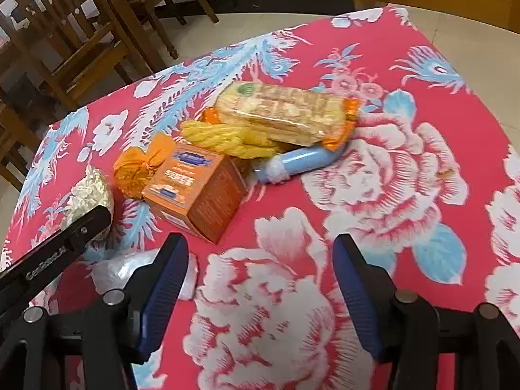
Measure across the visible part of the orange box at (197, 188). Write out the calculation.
Actual size ≈ 6.0 cm
Endpoints: (160, 167), (235, 211)
Apparent size = √((235 − 160)² + (211 − 167)²) = 87 px
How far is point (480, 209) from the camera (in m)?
0.152
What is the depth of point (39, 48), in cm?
80.7
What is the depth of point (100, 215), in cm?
20.7
